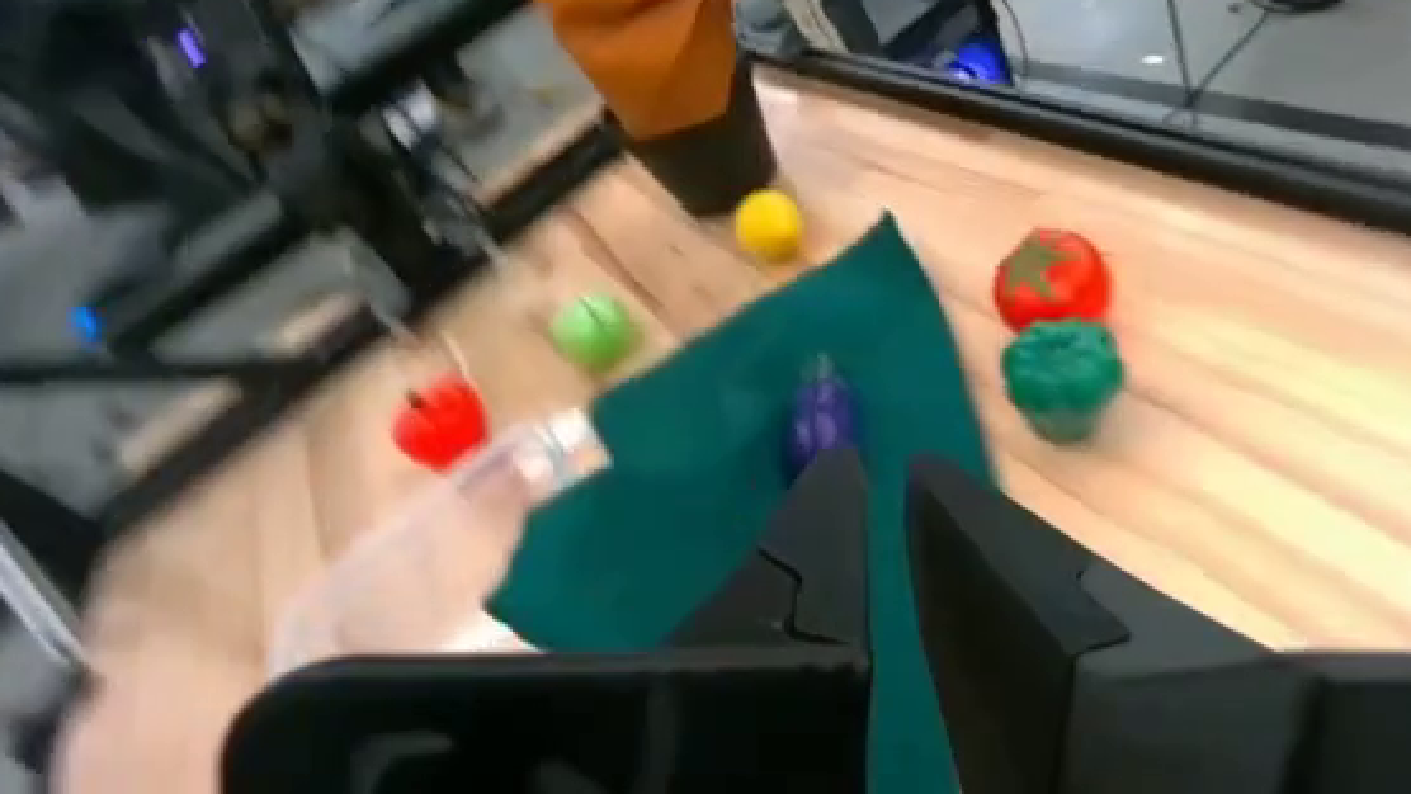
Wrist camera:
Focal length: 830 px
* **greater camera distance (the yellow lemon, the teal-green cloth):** The yellow lemon
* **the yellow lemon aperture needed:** 1.8 inches
